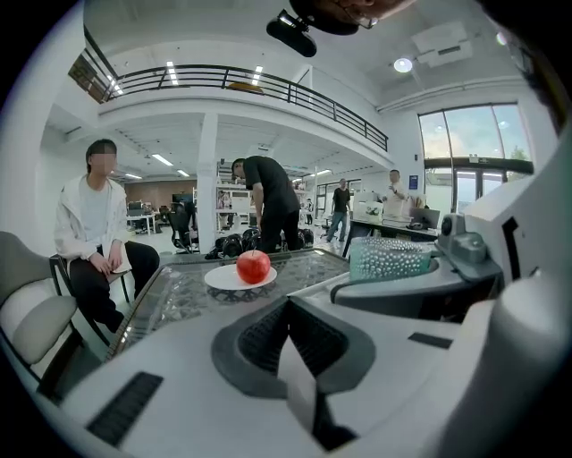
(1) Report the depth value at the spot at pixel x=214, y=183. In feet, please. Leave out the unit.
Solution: 6.3
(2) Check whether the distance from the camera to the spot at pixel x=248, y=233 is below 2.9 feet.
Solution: No.
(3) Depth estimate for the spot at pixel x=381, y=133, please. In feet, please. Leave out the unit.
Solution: 11.1
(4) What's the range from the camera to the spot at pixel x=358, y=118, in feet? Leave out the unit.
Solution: 9.6
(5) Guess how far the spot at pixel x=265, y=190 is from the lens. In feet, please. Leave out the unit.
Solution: 3.8
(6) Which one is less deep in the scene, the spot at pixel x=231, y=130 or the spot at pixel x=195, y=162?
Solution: spot at pixel x=231, y=130
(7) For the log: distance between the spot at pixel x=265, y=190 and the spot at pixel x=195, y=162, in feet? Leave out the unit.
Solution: 17.2
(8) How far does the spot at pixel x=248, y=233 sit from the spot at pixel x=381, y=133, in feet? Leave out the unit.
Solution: 16.8
